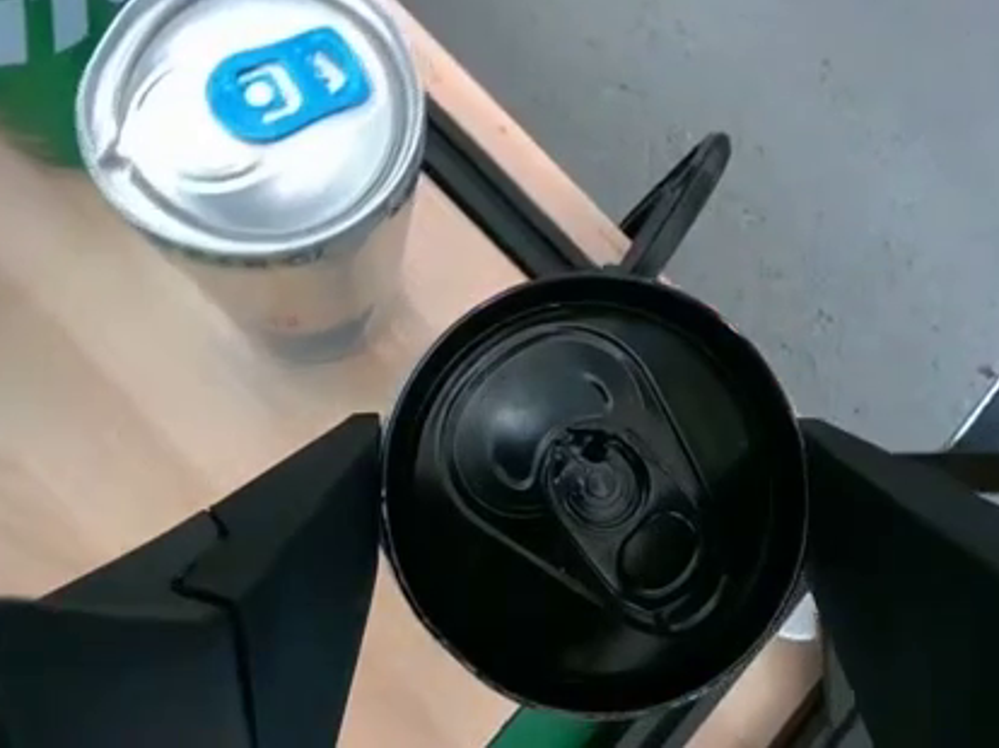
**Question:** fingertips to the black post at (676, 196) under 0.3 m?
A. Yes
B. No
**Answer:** A

